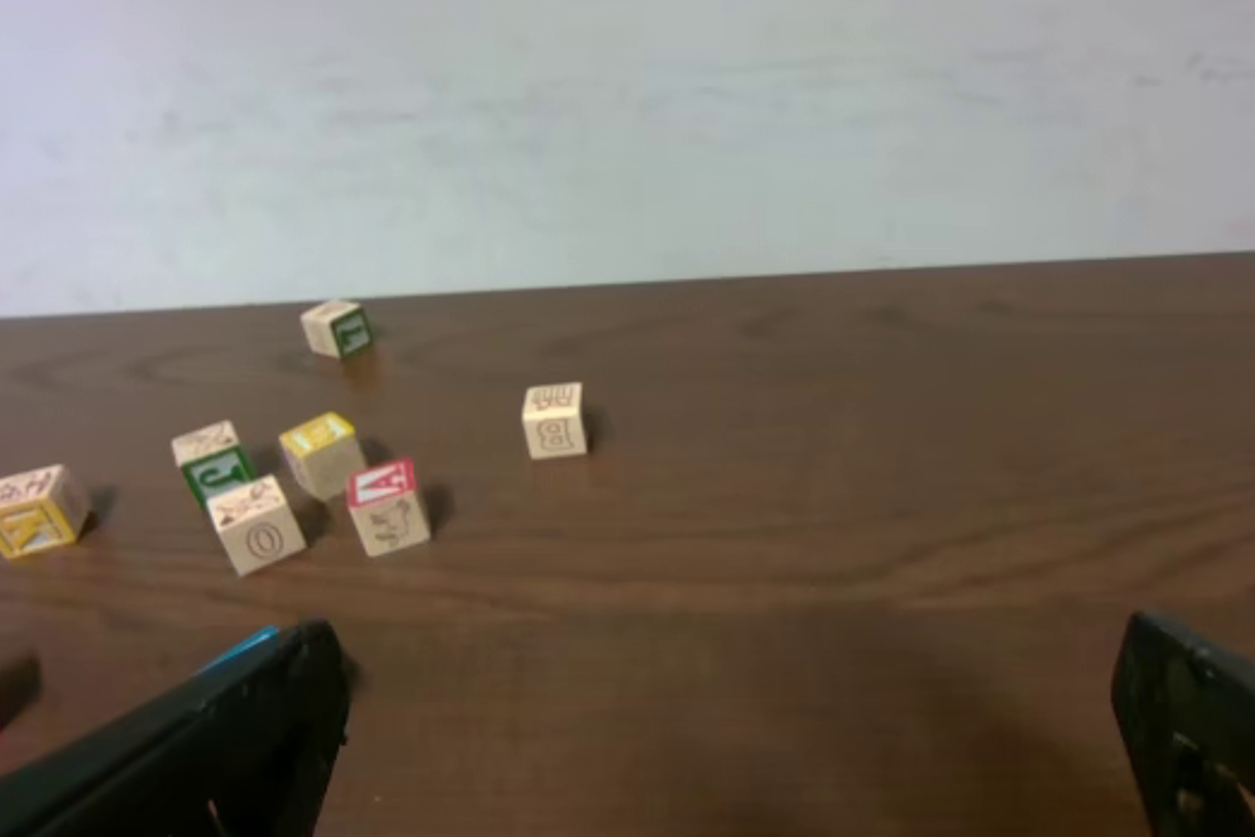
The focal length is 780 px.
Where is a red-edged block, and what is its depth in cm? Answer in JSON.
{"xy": [388, 479], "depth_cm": 36.4}
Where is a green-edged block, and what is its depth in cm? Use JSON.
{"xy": [222, 472], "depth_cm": 40.1}
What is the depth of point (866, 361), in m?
0.486
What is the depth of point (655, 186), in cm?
57.8
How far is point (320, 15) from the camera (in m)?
0.524
